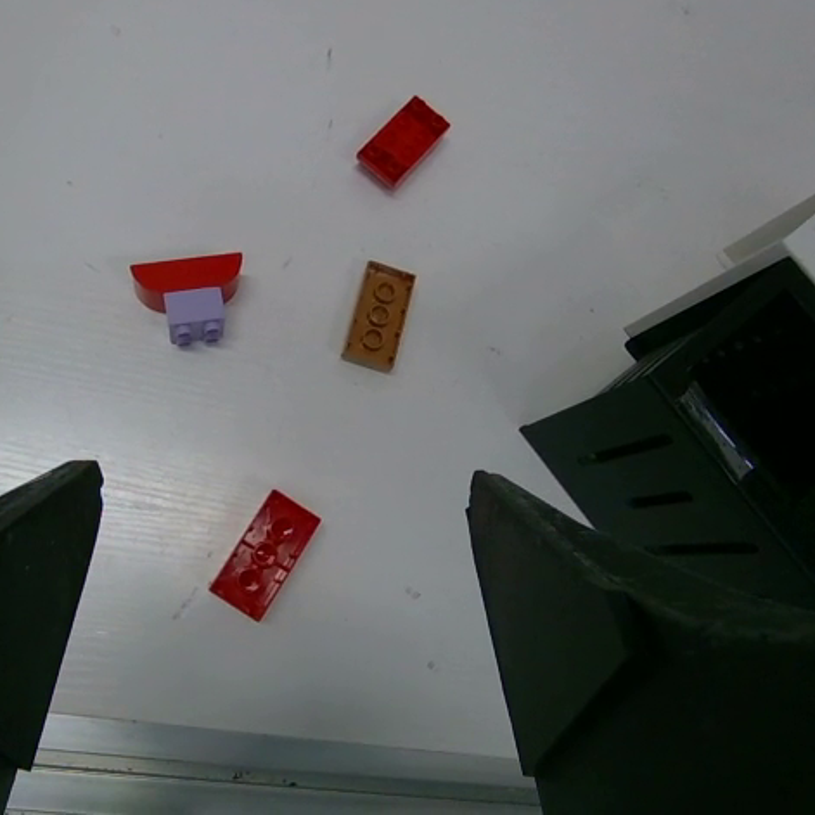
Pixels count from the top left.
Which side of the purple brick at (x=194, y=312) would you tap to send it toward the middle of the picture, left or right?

left

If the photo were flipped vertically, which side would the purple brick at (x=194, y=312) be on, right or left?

left

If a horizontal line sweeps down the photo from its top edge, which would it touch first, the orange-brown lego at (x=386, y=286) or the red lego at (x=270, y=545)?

the orange-brown lego

